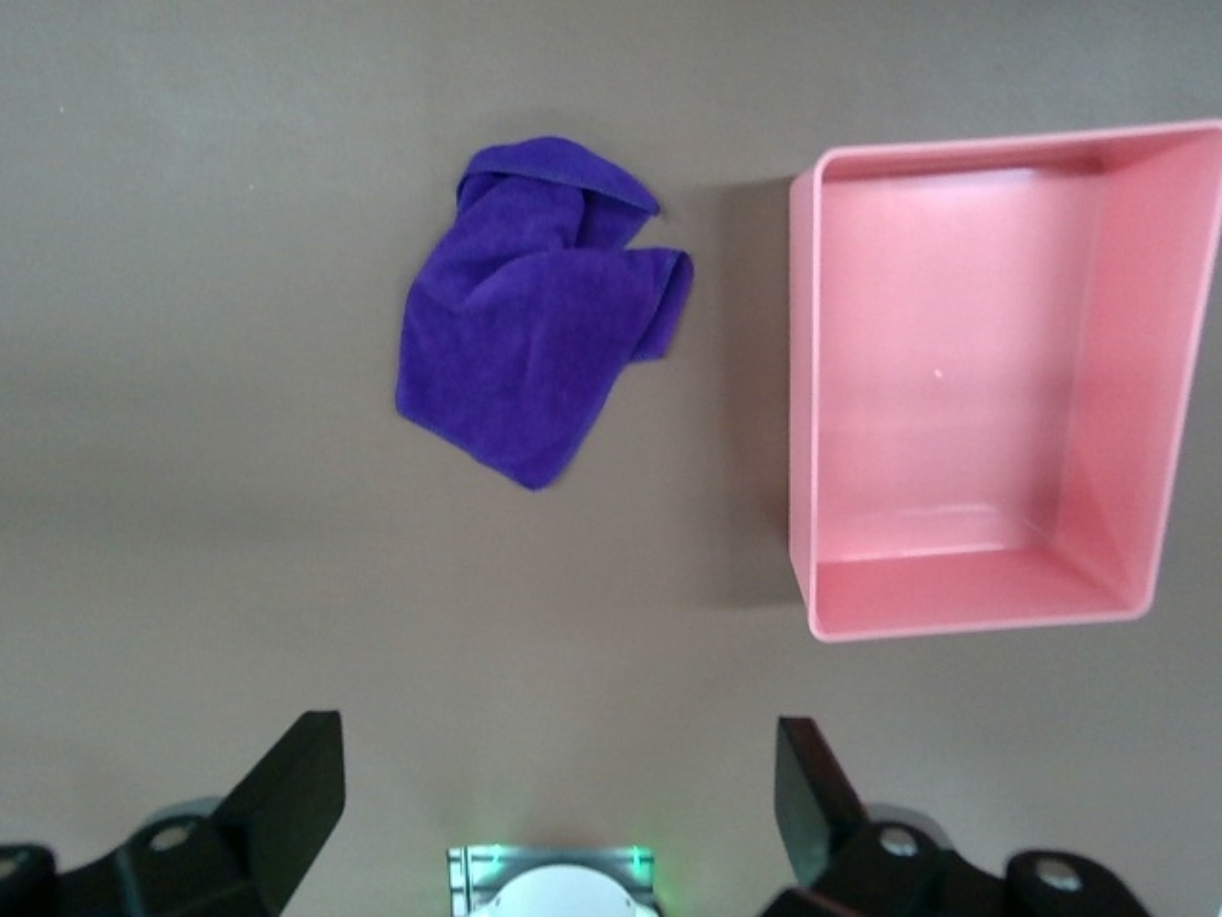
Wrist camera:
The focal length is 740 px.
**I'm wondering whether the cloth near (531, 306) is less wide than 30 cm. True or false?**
True

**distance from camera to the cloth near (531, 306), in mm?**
513 mm

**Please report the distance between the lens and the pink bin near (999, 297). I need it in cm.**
54.0 cm

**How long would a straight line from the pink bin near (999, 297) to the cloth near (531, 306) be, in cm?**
34.2 cm

